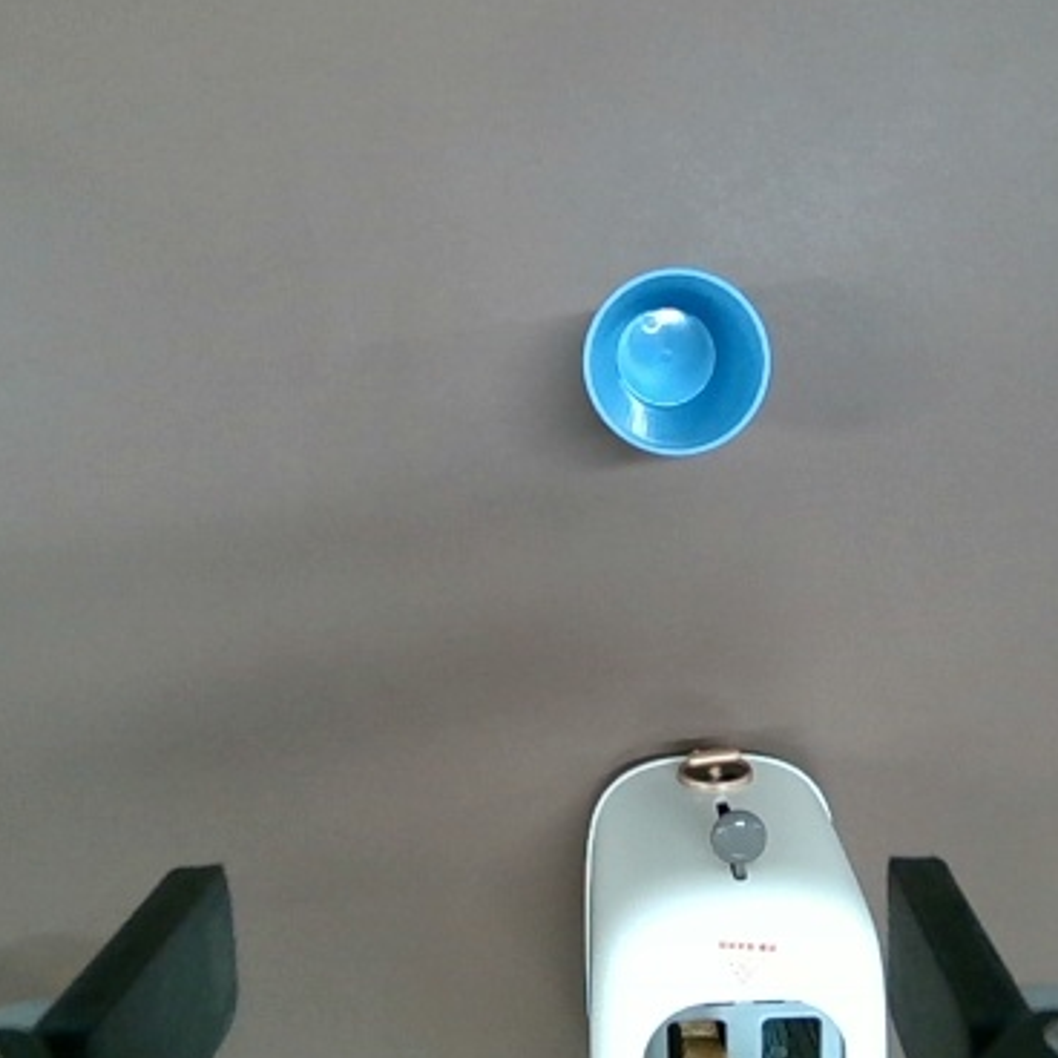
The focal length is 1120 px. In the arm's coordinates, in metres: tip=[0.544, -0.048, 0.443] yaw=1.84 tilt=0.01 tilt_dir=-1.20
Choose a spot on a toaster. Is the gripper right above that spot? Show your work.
Toaster: pixel (734, 950)
Where the gripper would land: (612, 490)
Gap right in the picture ~ 0.052 m
Gap up in the picture ~ -0.169 m
Picture right, in the arm's axes = (cos(yaw), sin(yaw)) = (cos(1.84), sin(1.84)) = (-0.266, 0.964)
Picture up, in the arm's axes = (-sin(yaw), cos(yaw)) = (-0.964, -0.266)
Move = gap right * picture right + gap up * picture up = 0.052 * (-0.266, 0.964) + (-0.169) * (-0.964, -0.266) = (0.149, 0.095) m
New position = tip + move = (0.544, -0.048) + (0.149, 0.095) = (0.693, 0.047) m
Distance to move = sqrt(0.149**2 + 0.095**2) = 0.177 m
Lined up (within 0.02 m)? 0.177 >= 0.02, so no
